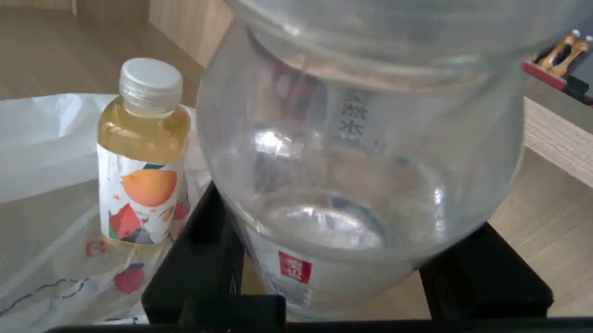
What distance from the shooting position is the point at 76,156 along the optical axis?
0.298 meters

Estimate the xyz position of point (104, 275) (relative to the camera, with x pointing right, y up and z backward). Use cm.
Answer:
(-16.5, -9.7, -25.9)

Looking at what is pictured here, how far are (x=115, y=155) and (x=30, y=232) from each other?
0.133 metres

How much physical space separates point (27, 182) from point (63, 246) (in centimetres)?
7.0

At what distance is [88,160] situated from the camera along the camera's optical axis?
0.999 ft

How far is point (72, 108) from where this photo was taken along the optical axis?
0.940ft

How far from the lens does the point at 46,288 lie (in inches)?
9.49

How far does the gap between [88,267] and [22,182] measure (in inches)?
3.97

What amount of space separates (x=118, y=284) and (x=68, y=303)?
36 millimetres

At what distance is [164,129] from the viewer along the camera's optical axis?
0.218m

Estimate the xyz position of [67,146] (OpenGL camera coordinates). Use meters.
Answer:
(-0.222, 0.017, -0.291)

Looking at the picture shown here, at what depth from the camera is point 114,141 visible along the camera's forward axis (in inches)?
8.33

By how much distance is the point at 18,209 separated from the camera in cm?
26.8

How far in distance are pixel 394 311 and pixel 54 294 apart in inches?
11.45

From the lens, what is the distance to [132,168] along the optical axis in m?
0.220

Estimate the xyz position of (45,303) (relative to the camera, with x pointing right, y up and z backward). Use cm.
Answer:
(-19.4, -10.9, -23.2)

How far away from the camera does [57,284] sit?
24.5cm

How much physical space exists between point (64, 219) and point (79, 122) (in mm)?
94
